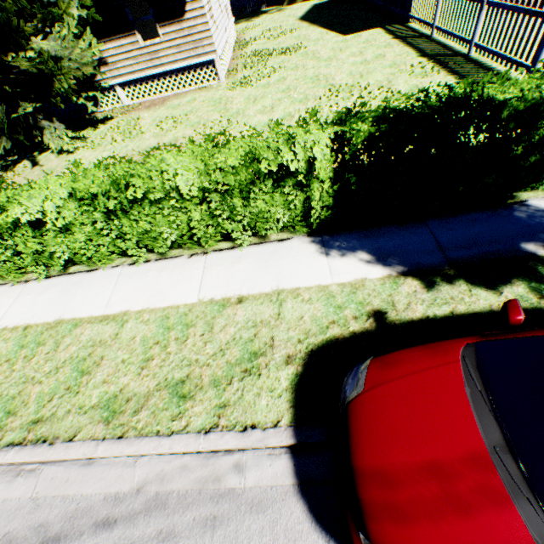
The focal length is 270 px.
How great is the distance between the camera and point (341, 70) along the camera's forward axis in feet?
35.6

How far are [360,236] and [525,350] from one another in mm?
2980

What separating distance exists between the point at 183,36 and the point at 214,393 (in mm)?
14485

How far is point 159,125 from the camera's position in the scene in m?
10.6

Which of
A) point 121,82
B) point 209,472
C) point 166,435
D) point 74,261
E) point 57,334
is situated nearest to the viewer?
point 209,472

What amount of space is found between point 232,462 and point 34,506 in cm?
242

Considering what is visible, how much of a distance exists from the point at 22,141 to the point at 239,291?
15722 millimetres

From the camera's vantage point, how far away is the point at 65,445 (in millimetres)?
3461

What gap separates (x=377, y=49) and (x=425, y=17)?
255 cm

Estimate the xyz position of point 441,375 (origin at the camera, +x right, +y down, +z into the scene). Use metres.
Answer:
(1.42, 0.86, 2.27)

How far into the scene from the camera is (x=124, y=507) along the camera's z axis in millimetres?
3029

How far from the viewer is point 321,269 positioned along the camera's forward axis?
177 inches

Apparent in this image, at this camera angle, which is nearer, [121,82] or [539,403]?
[539,403]

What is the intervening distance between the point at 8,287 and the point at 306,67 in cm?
1324

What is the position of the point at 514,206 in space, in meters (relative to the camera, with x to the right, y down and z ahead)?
(4.06, -1.09, 4.55)

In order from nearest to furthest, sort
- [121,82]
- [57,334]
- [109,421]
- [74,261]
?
[109,421] < [57,334] < [74,261] < [121,82]

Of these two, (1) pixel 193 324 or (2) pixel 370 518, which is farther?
(1) pixel 193 324

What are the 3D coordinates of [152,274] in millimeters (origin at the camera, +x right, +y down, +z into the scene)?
(-2286, 41, 5207)

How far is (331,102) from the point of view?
9008mm

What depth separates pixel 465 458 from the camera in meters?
1.92

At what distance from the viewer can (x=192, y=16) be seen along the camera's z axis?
36.6 feet

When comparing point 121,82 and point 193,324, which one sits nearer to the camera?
point 193,324

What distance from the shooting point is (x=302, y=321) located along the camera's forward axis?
394cm
